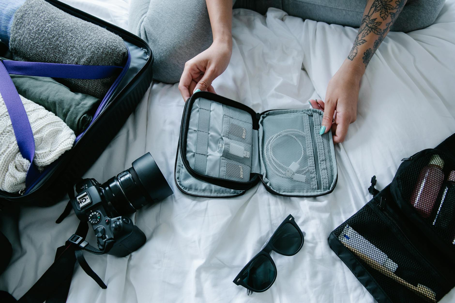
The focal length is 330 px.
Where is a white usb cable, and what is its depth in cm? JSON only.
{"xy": [278, 164], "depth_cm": 57.5}
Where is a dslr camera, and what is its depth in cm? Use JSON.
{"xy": [120, 204], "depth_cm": 52.5}
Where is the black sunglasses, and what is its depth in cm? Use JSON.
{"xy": [263, 260], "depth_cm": 51.7}
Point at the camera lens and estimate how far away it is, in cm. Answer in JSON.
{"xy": [136, 186], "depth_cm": 51.4}
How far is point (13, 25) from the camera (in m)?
0.583
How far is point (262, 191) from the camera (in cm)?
57.8
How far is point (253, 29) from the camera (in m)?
0.761
